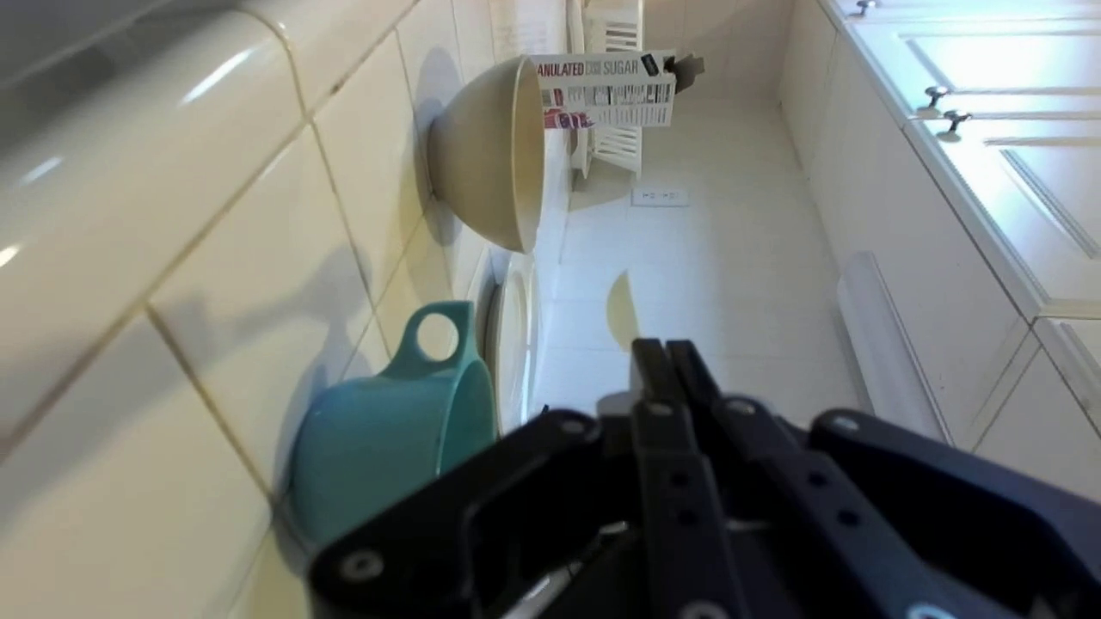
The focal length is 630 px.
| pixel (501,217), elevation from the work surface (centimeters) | 4.9 |
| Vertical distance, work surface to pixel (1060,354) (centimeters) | 48.7 |
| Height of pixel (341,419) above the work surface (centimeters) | 1.6 |
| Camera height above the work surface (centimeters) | 12.4 |
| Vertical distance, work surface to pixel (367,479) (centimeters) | 3.3 |
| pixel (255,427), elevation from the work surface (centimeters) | 0.0 |
